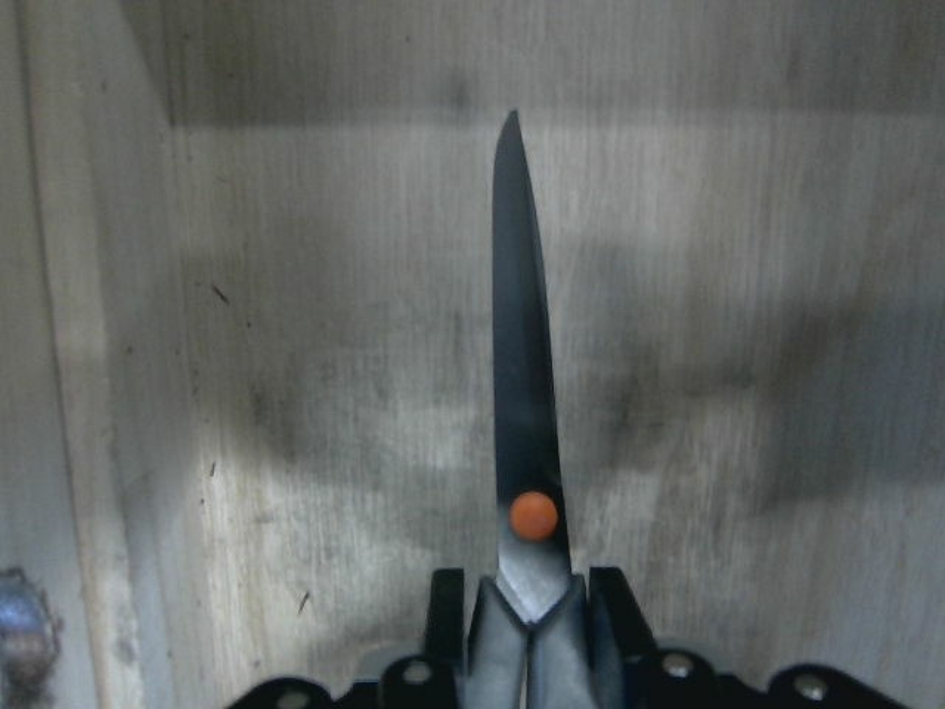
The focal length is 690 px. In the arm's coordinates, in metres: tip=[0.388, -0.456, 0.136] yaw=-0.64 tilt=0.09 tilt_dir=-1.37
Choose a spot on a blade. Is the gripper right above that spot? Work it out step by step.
Blade: at (524, 371)
Where the gripper would land: (526, 604)
Offset right in the image ~ -0.002 m
Offset up in the image ~ 0.057 m
Image right, in the arm's axes = (cos(yaw), sin(yaw)) = (cos(-0.64), sin(-0.64)) = (0.802, -0.597)
Image up, in the arm's axes = (-sin(yaw), cos(yaw)) = (0.597, 0.802)
Move = offset right * image right + offset up * image up = -0.002 * (0.802, -0.597) + 0.057 * (0.597, 0.802) = (0.032, 0.047) m
Target = tip + move = (0.388, -0.456) + (0.032, 0.047) = (0.420, -0.409) m
Length of the move = sqrt(0.032**2 + 0.047**2) = 0.057 m
Lined up (within 0.02 m)? 0.057 >= 0.02, so no
